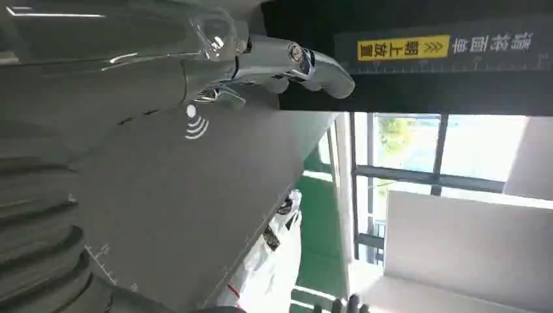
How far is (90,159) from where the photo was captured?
0.188 meters

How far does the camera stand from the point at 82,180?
0.184m

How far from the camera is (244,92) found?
354 mm

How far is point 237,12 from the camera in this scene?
0.313 metres

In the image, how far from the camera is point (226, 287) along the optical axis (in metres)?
0.348

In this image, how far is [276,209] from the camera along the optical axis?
47.1 cm
